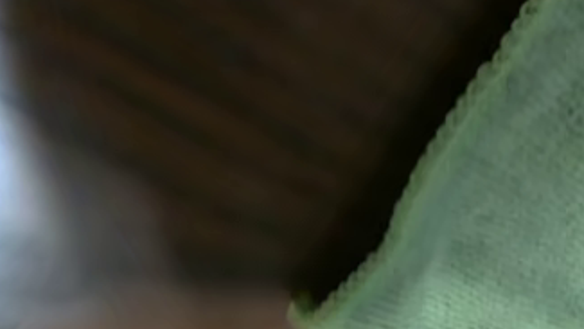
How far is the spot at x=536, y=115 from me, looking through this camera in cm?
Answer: about 10.8 cm
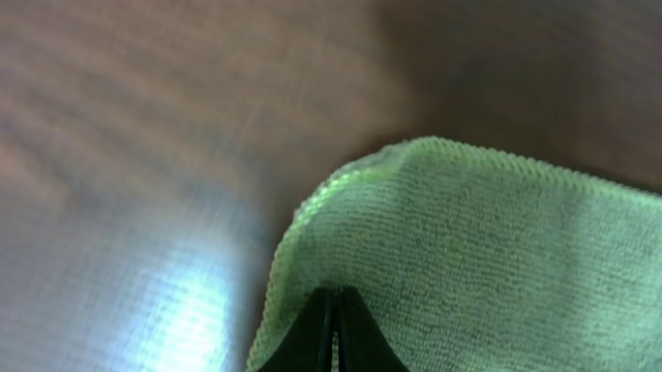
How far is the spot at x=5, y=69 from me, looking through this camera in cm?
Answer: about 9.5 cm
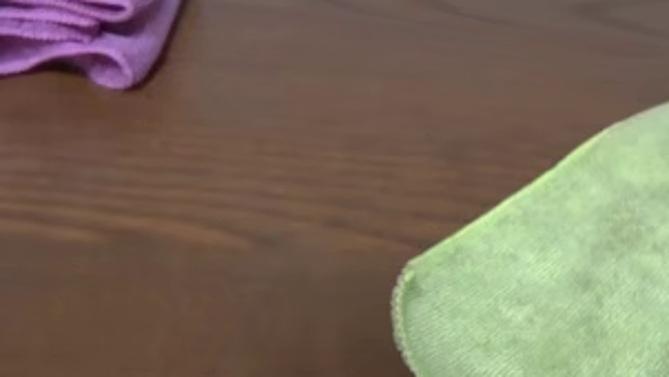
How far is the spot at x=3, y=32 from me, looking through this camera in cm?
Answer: about 40.3 cm
